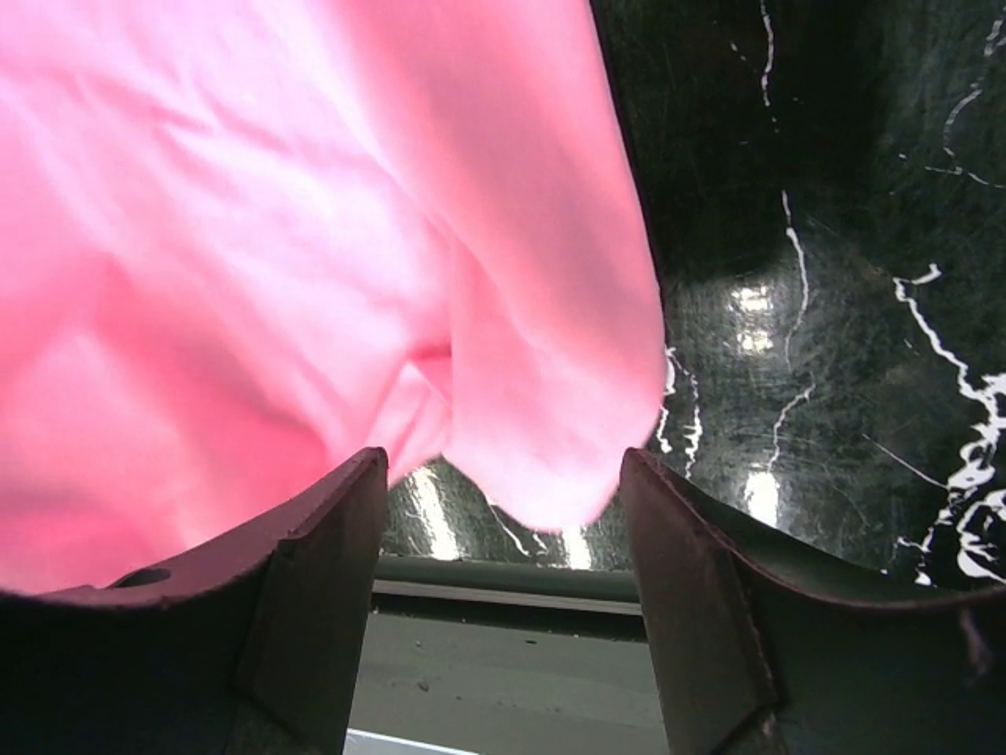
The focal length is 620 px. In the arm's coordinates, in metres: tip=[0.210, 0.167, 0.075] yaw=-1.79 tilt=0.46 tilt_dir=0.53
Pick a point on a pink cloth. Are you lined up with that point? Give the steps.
Pink cloth: at (308, 232)
Going straight down, the gripper lands at: (556, 364)
Error right in the picture: about -0.093 m
Error up in the picture: about 0.030 m
Picture right, in the arm's axes = (cos(yaw), sin(yaw)) = (cos(-1.79), sin(-1.79)) = (-0.217, -0.976)
Picture up, in the arm's axes = (-sin(yaw), cos(yaw)) = (0.976, -0.217)
Move = error right * picture right + error up * picture up = -0.093 * (-0.217, -0.976) + 0.030 * (0.976, -0.217) = (0.049, 0.084) m
Target = tip + move = (0.210, 0.167) + (0.049, 0.084) = (0.259, 0.251) m
Distance to move = sqrt(0.049^2 + 0.084^2) = 0.097 m
Lined up (within 0.02 m)? 0.097 >= 0.02, so no
